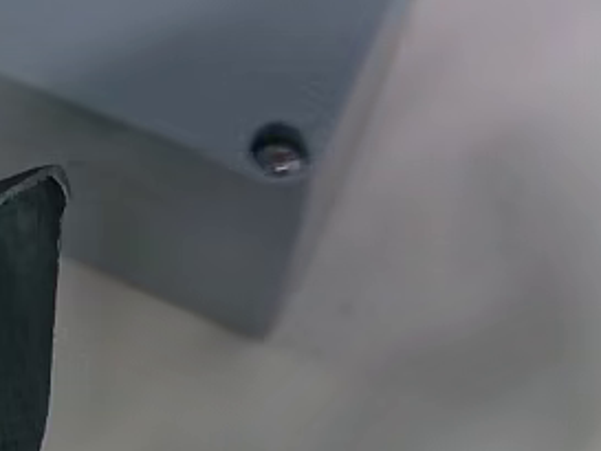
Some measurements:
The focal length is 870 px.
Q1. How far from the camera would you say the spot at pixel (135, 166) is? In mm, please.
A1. 109 mm

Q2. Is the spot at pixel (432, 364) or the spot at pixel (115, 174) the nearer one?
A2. the spot at pixel (115, 174)

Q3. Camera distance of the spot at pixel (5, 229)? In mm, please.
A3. 92 mm

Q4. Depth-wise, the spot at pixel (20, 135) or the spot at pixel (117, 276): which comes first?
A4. the spot at pixel (20, 135)

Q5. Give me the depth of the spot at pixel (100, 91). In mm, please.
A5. 101 mm

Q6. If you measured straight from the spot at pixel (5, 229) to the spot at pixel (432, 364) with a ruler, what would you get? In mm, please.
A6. 88 mm

